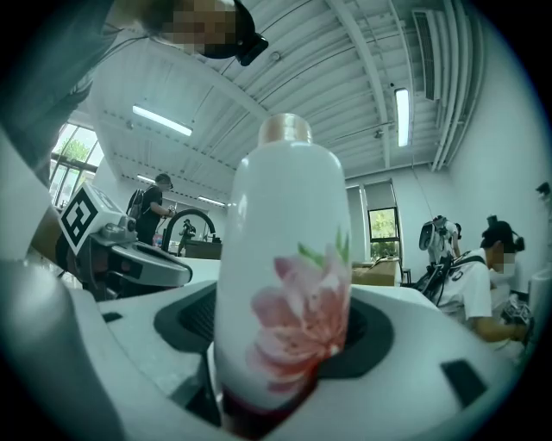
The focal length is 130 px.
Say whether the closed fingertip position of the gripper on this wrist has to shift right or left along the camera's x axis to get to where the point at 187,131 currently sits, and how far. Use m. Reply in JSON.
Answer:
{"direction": "left", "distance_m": 1.459}

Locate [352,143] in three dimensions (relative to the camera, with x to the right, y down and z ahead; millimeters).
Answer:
(1562, -1533, 2139)

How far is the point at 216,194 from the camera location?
4.855m

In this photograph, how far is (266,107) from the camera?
5.424ft

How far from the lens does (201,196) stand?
179.28 inches

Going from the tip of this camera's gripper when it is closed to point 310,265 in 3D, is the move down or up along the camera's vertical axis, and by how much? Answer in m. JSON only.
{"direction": "up", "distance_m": 0.034}

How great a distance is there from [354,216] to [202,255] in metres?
3.422

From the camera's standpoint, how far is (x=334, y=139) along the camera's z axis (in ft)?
6.975

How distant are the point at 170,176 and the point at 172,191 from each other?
56.95 inches

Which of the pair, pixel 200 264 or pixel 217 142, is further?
pixel 217 142

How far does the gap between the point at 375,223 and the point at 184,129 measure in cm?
441.4

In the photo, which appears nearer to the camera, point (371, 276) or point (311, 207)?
point (311, 207)

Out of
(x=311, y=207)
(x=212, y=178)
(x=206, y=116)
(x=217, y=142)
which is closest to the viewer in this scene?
(x=311, y=207)

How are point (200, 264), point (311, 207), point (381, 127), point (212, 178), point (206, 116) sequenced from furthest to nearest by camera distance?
point (212, 178) > point (206, 116) > point (381, 127) > point (200, 264) > point (311, 207)

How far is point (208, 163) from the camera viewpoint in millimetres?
2926

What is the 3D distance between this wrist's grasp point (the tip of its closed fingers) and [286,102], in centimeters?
233.8

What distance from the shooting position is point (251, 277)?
52 mm

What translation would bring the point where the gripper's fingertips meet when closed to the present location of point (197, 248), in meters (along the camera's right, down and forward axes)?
(-1.151, 0.380, 1.692)

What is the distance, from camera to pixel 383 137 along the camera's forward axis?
1.649m

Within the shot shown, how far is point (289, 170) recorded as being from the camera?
5.5 centimetres

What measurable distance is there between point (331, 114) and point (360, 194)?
2131mm

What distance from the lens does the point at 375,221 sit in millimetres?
2697

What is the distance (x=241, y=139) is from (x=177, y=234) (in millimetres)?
5071

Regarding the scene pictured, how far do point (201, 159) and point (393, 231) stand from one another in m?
4.897

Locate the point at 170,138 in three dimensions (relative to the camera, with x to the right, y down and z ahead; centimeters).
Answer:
(-224.8, -178.5, 209.7)

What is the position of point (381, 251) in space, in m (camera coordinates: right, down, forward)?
(2.518, 0.724, 2.489)
